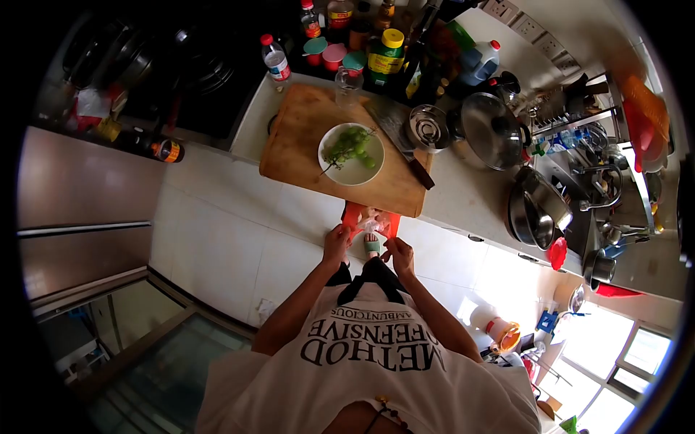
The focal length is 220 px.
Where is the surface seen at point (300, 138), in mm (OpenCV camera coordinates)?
(-160, -208, 603)

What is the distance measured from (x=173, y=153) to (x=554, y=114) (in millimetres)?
2155

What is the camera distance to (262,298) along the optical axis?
1340 mm

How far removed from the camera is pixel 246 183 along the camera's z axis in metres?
1.46

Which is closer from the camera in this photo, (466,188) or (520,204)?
(520,204)

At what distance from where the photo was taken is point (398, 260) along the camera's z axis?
0.53 meters

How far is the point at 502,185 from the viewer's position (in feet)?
2.14

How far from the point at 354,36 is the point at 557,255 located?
1.20m

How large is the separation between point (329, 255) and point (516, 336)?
181.6 centimetres

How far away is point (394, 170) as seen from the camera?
618 mm

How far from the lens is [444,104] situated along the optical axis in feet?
2.42

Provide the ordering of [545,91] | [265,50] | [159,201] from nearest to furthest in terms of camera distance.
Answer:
[265,50] < [545,91] < [159,201]

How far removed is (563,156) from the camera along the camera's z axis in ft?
2.36

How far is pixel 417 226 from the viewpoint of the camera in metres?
1.51

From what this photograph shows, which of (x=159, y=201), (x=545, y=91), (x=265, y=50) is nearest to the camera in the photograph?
(x=265, y=50)

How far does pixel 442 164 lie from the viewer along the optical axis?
668 millimetres

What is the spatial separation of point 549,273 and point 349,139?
2.47 m

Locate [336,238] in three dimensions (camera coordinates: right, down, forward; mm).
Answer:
(-48, 70, 547)

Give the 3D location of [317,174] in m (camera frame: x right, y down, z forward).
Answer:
(-0.107, -0.101, 0.608)

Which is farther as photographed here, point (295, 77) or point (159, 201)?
point (159, 201)

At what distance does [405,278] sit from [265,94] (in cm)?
70.0

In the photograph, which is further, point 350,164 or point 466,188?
point 466,188

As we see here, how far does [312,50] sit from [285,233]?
1.26 metres
